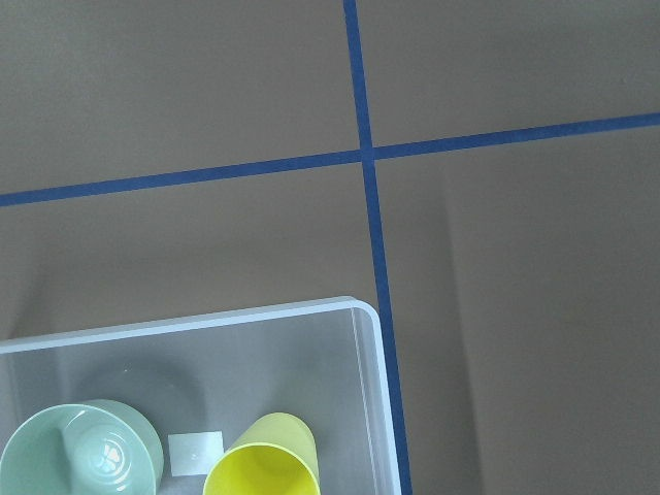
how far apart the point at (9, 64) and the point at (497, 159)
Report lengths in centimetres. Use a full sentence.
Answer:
In the real scene, the point at (9, 64) and the point at (497, 159) are separated by 40.8 centimetres, point to point.
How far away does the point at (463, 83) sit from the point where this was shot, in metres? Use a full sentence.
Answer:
In this image, the depth of the point at (463, 83) is roughly 0.382 metres.
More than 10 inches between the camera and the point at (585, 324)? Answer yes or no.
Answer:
Yes
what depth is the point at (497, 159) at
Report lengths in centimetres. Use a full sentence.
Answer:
From the lens, the point at (497, 159) is about 38.2 centimetres away.
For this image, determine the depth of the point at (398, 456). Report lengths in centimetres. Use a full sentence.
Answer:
The camera sees the point at (398, 456) at a depth of 38.9 centimetres.
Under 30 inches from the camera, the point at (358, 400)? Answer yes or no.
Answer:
Yes
